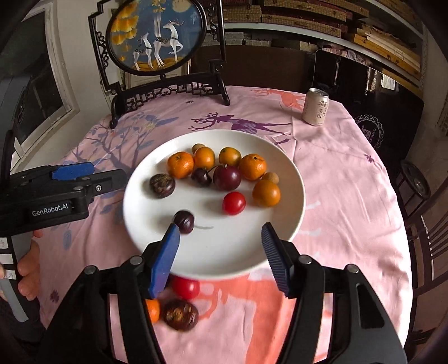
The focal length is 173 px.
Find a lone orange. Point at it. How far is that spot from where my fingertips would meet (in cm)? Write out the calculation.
Where the fingertips would meet: at (222, 230), depth ≈ 12.9 cm
Lone orange: at (266, 193), depth ≈ 21.4 cm
Forward = object depth - fingertip depth = 21.4 - 12.9 = 8.5 cm
Right of the fingertips ≈ 5.6 cm
Down from the fingertips ≈ -2.3 cm
Total distance = √(forward² + right² + down²) = √(8.5² + 5.6² + (-2.3)²) = 10.4 cm
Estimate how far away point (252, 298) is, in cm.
16.0
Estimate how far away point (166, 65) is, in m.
0.42
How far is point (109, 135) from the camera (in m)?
0.43
